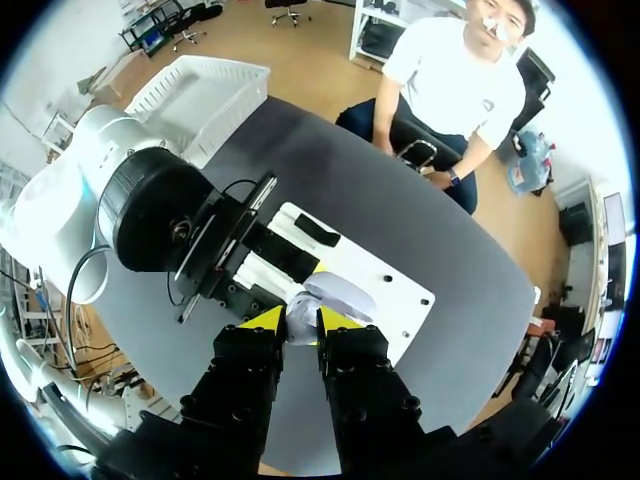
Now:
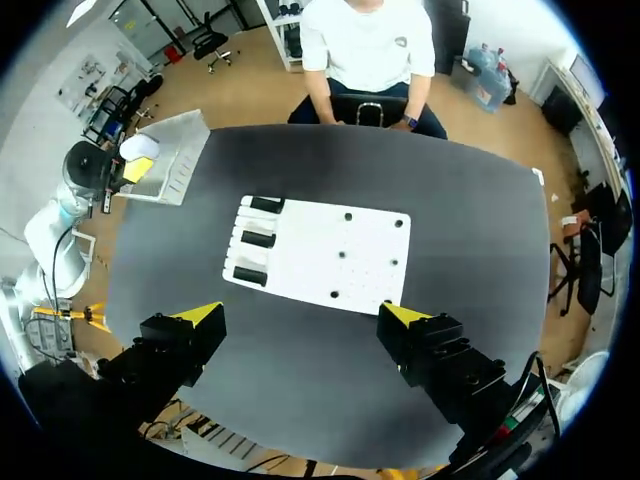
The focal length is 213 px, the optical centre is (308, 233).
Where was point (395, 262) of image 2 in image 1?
[407, 335]
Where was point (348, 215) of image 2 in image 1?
[388, 277]
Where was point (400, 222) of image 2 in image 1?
[426, 301]
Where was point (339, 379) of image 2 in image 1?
[315, 412]
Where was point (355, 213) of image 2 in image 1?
[395, 278]
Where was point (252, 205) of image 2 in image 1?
[298, 223]
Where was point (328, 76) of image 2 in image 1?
[400, 92]
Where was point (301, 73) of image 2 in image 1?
[362, 68]
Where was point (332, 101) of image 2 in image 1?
[393, 121]
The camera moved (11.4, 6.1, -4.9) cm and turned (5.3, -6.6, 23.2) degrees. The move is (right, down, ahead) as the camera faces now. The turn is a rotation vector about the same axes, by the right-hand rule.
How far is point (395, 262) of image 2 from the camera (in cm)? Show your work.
Match in image 1: (407, 335)
Lens distortion: too large to triangulate
Depth ≈ 29.7 cm
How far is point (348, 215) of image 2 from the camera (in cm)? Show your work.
Match in image 1: (388, 277)
Lens distortion: too large to triangulate
Depth ≈ 32.2 cm
